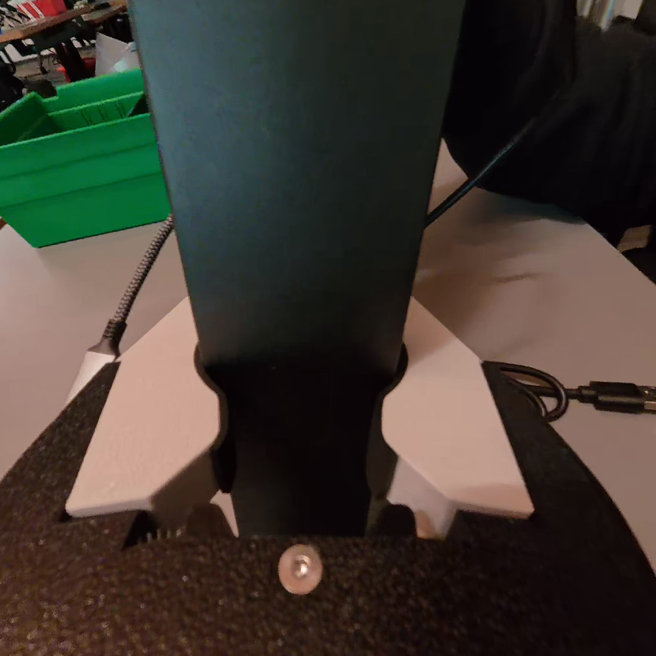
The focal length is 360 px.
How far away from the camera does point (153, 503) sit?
61 mm

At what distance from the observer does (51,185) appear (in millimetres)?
318

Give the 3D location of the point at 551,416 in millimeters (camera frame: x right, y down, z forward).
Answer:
(108, 43, 186)

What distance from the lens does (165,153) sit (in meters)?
0.057

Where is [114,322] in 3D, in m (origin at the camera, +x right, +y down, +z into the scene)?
(-0.095, -0.003, 0.155)

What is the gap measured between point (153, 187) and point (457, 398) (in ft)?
1.175

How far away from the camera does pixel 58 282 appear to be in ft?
1.066

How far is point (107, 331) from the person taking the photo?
156 mm

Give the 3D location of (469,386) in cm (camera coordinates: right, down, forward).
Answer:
(3.3, 1.4, 8.8)

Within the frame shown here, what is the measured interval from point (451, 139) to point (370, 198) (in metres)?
0.247

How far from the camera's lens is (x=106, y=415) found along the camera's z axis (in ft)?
0.246

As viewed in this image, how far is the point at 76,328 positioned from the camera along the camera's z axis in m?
0.279

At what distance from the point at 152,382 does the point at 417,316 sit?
76 mm

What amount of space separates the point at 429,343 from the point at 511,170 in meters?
0.244

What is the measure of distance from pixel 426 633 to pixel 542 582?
2.1cm

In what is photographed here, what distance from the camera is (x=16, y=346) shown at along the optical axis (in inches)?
10.75

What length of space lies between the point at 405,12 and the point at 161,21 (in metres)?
0.033

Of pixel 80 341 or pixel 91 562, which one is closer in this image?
pixel 91 562

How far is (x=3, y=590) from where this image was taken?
0.049m
